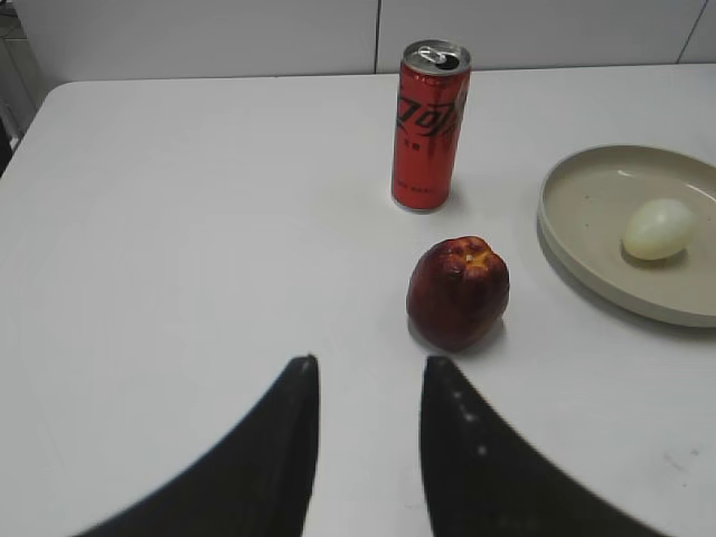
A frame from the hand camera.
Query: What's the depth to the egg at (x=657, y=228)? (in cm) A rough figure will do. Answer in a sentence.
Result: The depth of the egg at (x=657, y=228) is 41 centimetres.
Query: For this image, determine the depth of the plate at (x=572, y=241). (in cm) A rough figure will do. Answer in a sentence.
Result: The plate at (x=572, y=241) has a depth from the camera of 45 centimetres.
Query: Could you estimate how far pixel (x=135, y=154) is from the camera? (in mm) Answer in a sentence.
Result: The estimated depth of pixel (x=135, y=154) from the camera is 540 millimetres.
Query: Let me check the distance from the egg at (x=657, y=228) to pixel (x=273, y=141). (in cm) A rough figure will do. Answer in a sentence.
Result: The segment joining the egg at (x=657, y=228) and pixel (x=273, y=141) has a length of 35 centimetres.
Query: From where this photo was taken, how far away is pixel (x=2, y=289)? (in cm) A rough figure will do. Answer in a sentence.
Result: From the lens, pixel (x=2, y=289) is about 42 centimetres away.
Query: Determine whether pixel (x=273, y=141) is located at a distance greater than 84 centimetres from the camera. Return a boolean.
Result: False
